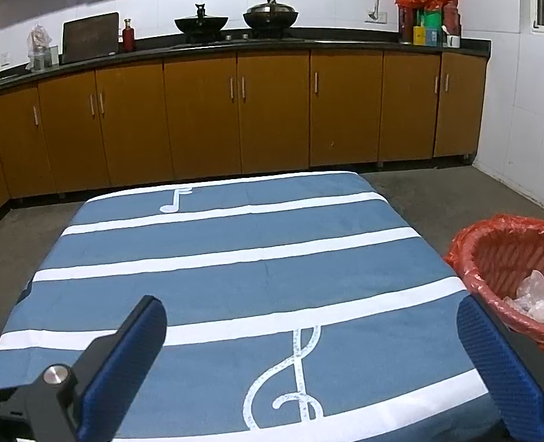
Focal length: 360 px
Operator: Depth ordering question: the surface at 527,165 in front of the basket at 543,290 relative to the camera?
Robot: No.
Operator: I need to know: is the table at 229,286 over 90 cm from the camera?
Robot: No.
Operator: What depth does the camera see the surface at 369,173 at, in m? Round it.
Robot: It's roughly 2.07 m from the lens.
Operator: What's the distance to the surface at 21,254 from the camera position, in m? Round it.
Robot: 1.42 m or so.
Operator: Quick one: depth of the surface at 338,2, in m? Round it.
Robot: About 2.04 m from the camera.
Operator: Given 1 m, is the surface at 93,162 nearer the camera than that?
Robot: No.
